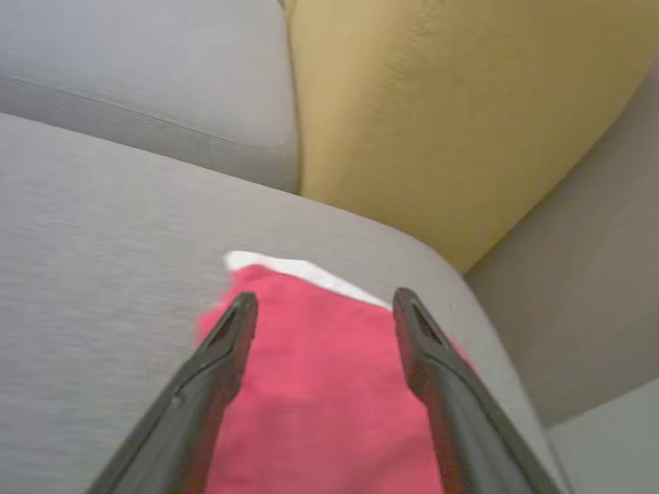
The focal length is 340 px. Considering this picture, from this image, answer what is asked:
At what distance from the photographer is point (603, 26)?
0.347 m

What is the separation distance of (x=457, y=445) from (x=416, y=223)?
427 millimetres

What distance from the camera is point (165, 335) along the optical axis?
0.553 feet

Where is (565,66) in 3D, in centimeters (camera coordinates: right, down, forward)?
(24.1, -18.5, 35.9)

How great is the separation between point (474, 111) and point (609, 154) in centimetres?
20.4

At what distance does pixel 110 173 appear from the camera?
0.249m

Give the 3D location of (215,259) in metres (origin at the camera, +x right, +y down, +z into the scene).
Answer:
(-0.077, 0.008, 0.226)

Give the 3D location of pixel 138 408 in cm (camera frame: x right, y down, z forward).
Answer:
(-8.3, 7.0, 13.9)

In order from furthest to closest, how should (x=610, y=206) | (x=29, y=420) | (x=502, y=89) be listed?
(x=610, y=206), (x=502, y=89), (x=29, y=420)

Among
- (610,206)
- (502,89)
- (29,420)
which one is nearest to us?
(29,420)

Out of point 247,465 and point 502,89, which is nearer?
point 247,465

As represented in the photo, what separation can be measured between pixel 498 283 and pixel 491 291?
0.056 ft

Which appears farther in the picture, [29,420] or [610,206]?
[610,206]

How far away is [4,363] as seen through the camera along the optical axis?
0.128 meters

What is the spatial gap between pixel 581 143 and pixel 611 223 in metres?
0.104

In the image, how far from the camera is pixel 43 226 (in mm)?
187

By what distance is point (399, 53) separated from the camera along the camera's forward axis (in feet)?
1.174

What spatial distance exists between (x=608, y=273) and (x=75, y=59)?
0.677 metres

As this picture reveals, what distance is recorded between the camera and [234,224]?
26.4 centimetres

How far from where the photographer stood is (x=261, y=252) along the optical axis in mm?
253

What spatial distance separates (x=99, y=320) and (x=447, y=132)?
14.71 inches

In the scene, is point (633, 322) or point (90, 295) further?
point (633, 322)

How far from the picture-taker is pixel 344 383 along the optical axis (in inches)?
7.50
